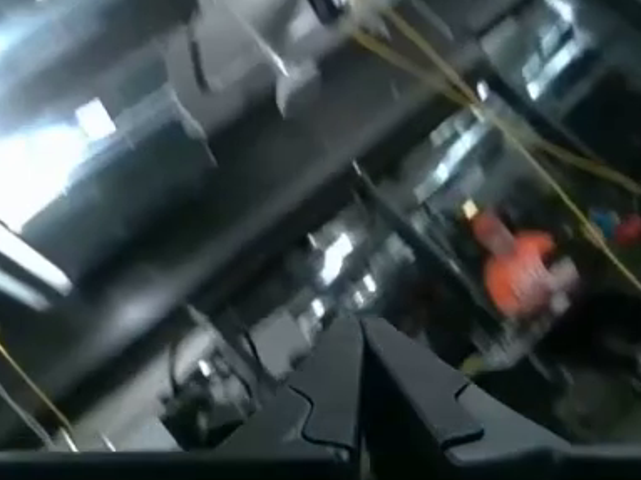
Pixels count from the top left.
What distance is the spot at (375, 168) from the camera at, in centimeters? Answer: 365.3
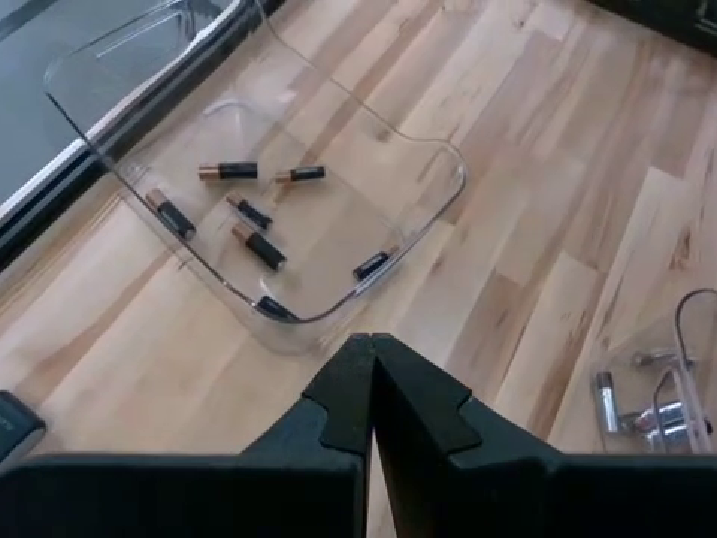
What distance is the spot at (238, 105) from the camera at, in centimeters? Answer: 45.2
